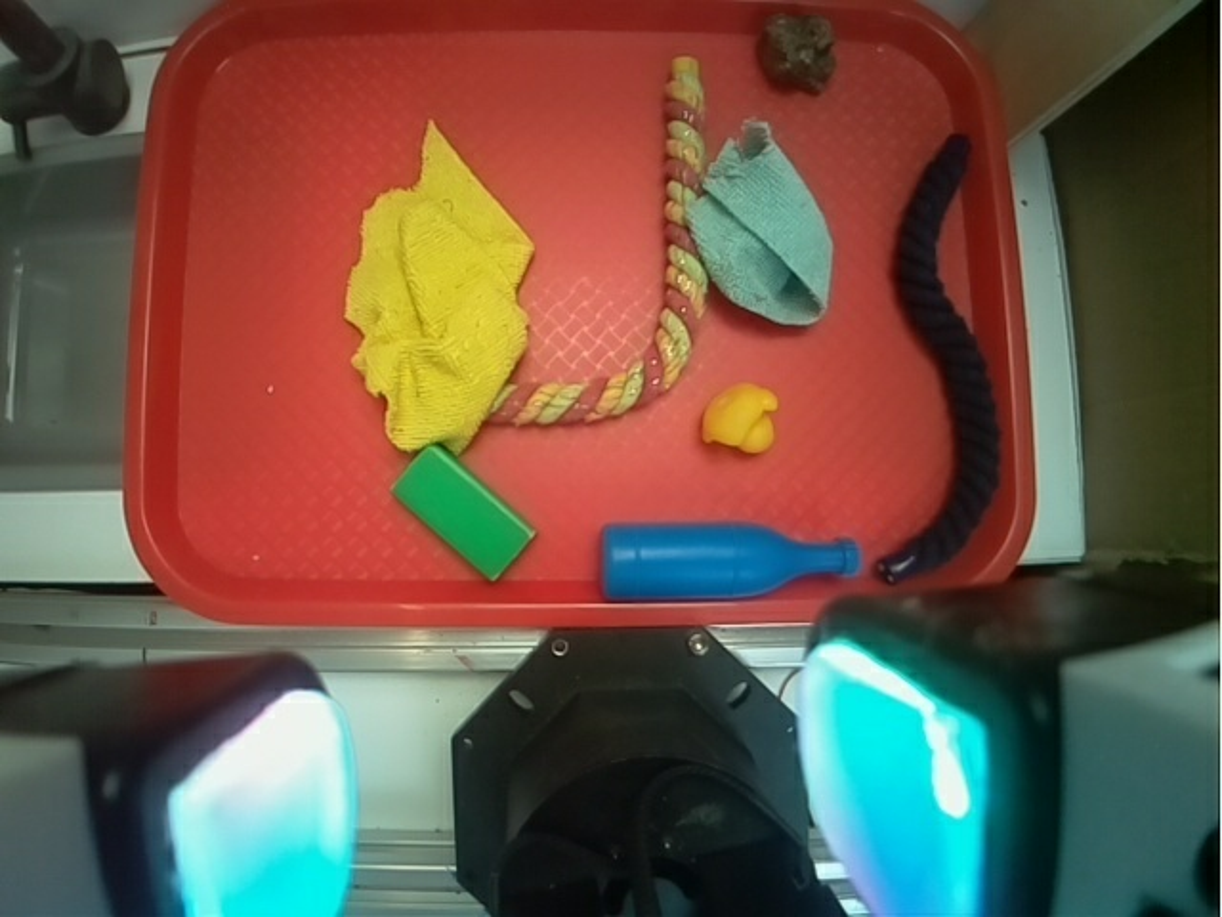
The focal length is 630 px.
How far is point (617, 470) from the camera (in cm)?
28.8
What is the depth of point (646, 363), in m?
0.285
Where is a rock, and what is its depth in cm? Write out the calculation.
Location: (795, 50)
Opposite edges: (758, 51), (832, 56)
Apparent span = sqrt((832 - 758)^2 + (56 - 51)^2) = 74 px
True span: about 3.5 cm
Depth = focal length * true span / apparent span = 630 * 3.5 / 74 = 29.8 cm
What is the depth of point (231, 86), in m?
0.291
